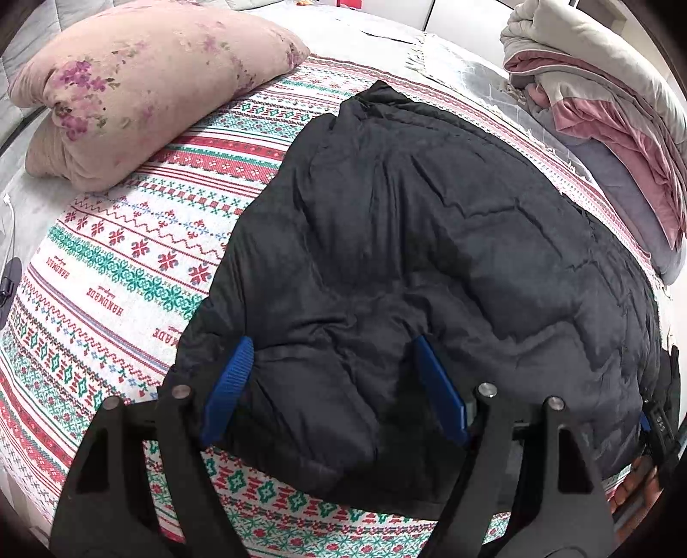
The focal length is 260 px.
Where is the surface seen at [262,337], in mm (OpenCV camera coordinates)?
(-33, 30, 118)

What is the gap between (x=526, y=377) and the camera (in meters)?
0.098

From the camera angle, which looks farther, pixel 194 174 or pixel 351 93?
pixel 351 93

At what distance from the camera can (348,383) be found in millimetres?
113

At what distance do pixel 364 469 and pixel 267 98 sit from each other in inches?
13.99

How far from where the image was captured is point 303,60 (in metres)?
0.299

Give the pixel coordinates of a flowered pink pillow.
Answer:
(142, 81)

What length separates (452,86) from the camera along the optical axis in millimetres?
397

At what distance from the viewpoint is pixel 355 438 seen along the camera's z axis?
0.319 feet

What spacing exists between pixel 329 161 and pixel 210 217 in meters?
0.099

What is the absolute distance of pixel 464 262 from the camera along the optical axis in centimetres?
12.0

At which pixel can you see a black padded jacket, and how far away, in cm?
[429, 240], 12.9 cm

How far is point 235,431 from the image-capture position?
0.103 metres

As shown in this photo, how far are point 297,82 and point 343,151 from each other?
237mm

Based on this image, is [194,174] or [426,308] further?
[194,174]

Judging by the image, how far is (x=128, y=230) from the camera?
0.166 meters

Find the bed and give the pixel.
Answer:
(386, 31)

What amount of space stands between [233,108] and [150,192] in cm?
14.2

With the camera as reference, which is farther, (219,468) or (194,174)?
(194,174)

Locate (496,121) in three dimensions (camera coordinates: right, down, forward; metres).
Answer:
(0.300, -0.279, 0.359)
